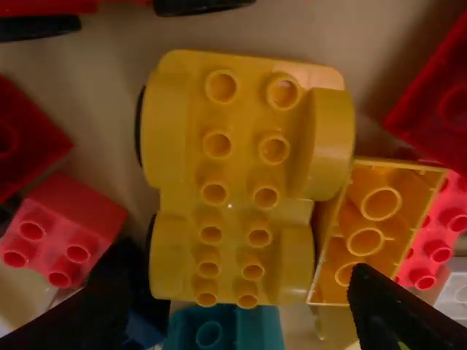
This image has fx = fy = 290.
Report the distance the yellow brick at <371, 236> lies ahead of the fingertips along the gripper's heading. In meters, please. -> 0.010
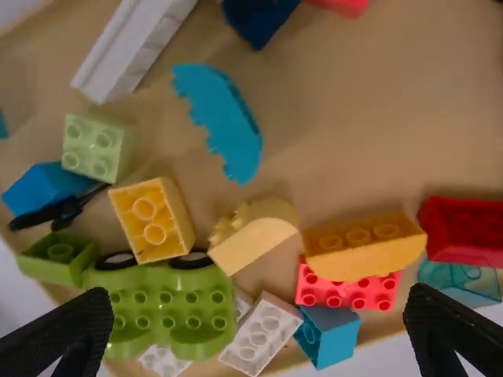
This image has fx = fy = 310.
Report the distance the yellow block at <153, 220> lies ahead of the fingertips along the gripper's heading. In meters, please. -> 0.082
